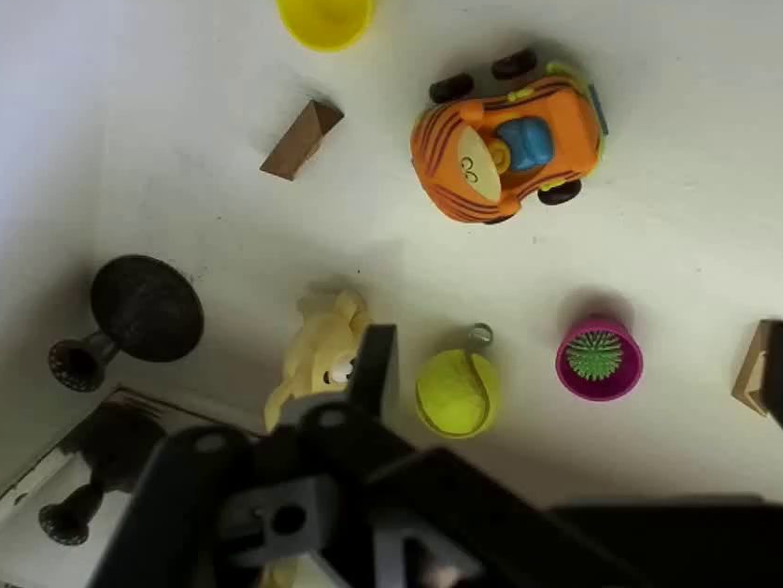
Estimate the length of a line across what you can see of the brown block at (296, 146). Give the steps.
Physical span: about 6.5 cm
Endpoints: (274, 175), (330, 102)
Span in the image = sqrt((330 - 274)^2 + (175 - 102)^2) = 92 px
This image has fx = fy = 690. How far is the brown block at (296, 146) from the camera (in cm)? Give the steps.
Depth = focal length * physical span / span in the image = 690 * 6.5 / 92 = 48.8 cm
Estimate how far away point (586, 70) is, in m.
0.43
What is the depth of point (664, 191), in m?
0.45
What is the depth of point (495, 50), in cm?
43.5
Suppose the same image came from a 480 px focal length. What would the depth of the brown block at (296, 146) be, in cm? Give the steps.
Depth = focal length * physical span / span in the image = 480 * 6.5 / 92 = 33.9 cm
